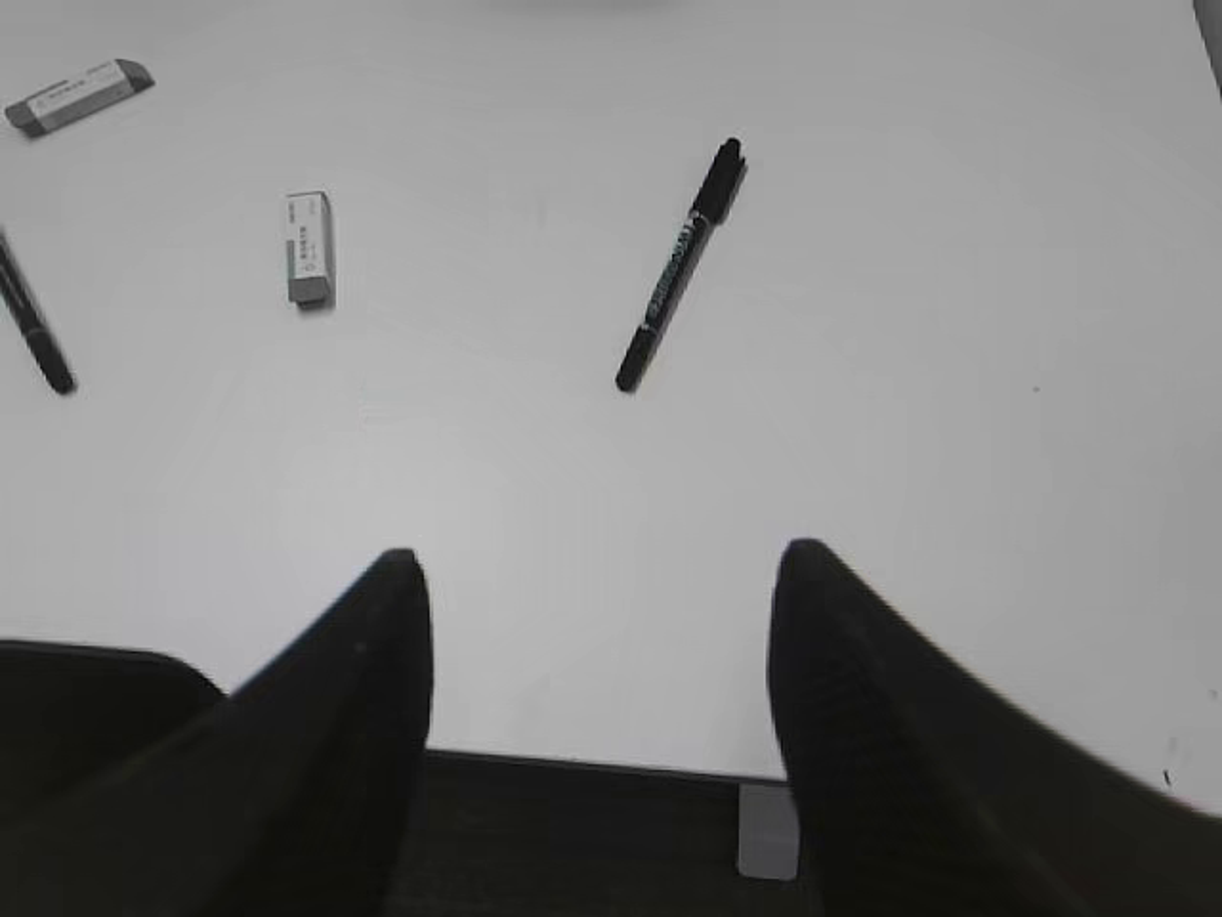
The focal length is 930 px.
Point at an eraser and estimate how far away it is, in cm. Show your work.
Position in the image: (111, 81)
Edge pixels: (14, 124), (144, 67)
Size in the image = √((144 - 14)² + (124 - 67)²) = 142 px
Actual size ≈ 6.2 cm
Depth = focal length · actual size / size in the image = 930 · 6.2 / 142 = 40.6 cm
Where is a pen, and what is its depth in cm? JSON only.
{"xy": [711, 205], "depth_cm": 40.5}
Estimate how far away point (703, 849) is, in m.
0.922
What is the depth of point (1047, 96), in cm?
44.8
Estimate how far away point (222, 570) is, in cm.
33.7
